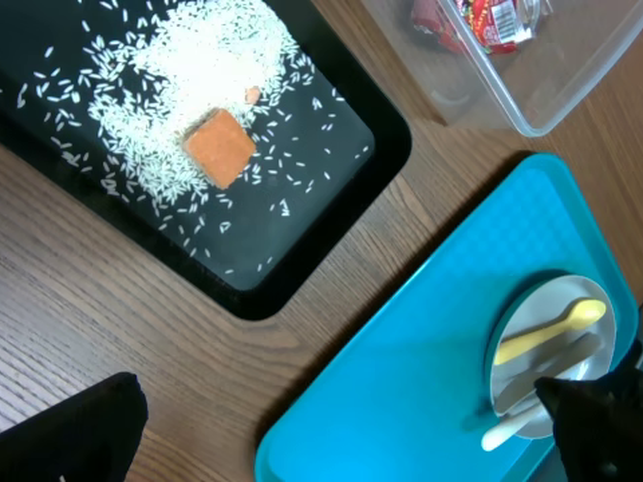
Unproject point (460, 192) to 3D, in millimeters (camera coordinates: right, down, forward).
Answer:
(128, -45, 393)

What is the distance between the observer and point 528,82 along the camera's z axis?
0.34 meters

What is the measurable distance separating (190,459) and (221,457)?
24 mm

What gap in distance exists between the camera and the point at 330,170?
345 mm

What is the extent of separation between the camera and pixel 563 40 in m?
0.35

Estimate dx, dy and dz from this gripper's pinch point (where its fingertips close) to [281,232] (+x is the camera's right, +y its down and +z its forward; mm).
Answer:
(-35, -41, 245)

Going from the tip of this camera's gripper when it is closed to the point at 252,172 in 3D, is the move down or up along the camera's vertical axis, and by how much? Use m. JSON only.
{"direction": "up", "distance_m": 0.085}

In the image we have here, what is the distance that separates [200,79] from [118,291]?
0.16 metres

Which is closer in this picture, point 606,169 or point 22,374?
point 22,374

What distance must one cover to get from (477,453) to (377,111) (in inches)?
14.82

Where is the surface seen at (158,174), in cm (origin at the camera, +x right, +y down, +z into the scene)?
(-10.9, -4.5, 30.2)

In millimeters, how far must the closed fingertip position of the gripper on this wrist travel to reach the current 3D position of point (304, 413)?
304

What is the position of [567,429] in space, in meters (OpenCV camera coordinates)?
(0.052, 0.040, 0.088)

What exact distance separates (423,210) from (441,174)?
3.6 cm

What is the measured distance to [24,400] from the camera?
0.990 feet

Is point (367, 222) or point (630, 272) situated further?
point (630, 272)

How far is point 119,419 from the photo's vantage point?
3.49 inches

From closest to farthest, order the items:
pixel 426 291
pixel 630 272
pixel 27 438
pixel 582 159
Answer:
pixel 27 438
pixel 426 291
pixel 582 159
pixel 630 272

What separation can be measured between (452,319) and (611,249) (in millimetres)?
231

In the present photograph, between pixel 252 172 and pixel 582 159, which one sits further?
pixel 582 159

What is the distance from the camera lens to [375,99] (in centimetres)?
32.2

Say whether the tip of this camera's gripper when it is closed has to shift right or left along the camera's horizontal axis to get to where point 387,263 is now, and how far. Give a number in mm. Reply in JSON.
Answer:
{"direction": "right", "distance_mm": 53}

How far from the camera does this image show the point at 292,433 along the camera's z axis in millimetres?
375

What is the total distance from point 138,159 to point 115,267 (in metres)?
0.07

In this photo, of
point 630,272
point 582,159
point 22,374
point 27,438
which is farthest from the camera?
point 630,272

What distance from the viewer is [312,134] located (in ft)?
1.10

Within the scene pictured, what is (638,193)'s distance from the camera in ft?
1.58
